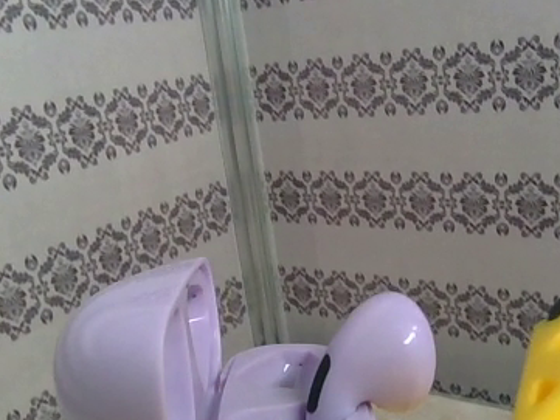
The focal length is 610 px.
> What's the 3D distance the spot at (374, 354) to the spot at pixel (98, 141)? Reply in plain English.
About 0.603 m apart.
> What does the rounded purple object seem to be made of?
Shiny plastic
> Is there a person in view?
No, nobody is visible.
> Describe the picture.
Glossy lilac objects with rounded shapes sit in front of light walls with rows of dark ornate patterns, with part of something yellow at the right edge.
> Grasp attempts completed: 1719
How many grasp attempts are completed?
1719 grasp attempts have been completed.
